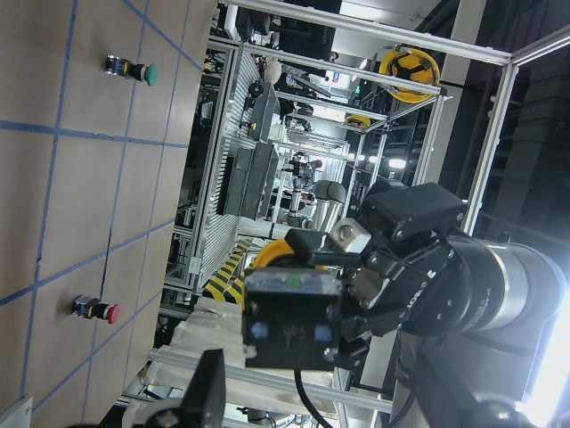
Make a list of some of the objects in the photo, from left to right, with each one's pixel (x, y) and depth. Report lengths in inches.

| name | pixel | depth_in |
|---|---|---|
| red push button | [113, 311] | 31.1 |
| green push button | [150, 73] | 27.8 |

